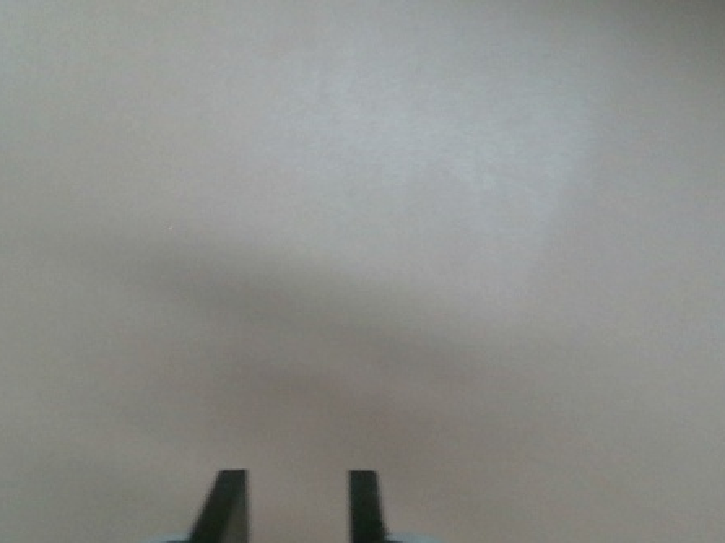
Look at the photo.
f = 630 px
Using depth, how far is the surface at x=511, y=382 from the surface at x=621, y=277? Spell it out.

Eleven centimetres.

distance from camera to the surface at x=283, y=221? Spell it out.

Forty-seven centimetres.

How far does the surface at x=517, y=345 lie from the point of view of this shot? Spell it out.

Forty-eight centimetres.

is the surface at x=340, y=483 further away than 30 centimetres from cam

Yes.

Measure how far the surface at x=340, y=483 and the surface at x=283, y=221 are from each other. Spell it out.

Twenty-one centimetres.

